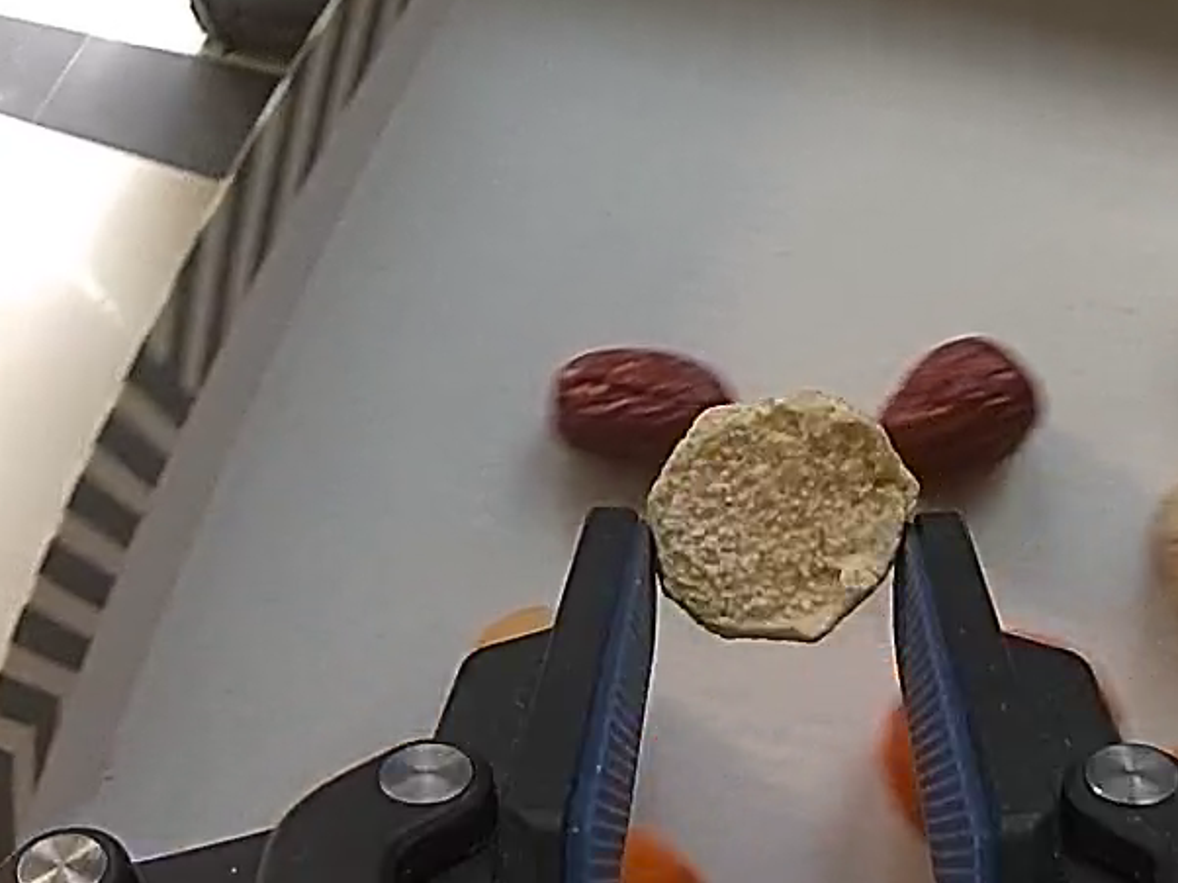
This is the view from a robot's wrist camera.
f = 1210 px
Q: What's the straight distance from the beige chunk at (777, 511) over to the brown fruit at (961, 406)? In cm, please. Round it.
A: 7 centimetres
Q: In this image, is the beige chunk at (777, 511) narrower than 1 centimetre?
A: No
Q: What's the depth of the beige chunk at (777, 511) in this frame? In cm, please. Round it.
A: 12 centimetres
